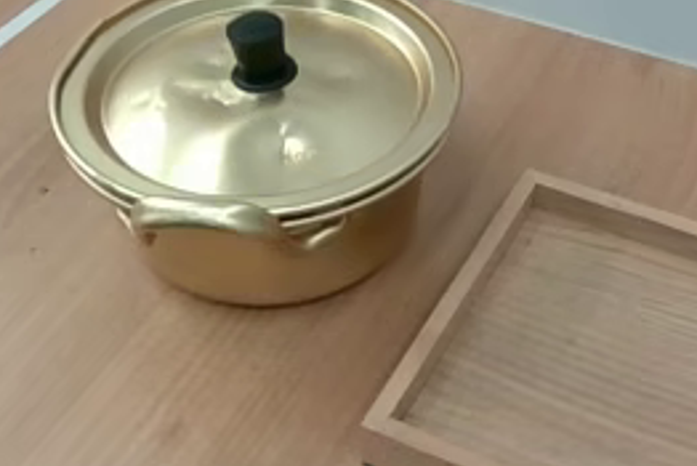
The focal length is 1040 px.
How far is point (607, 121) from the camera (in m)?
0.544
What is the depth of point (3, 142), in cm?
51.5
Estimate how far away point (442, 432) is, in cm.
39.3
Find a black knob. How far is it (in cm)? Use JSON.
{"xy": [267, 65], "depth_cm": 42.1}
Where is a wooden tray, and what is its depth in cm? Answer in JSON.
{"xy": [645, 384], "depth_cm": 41.3}
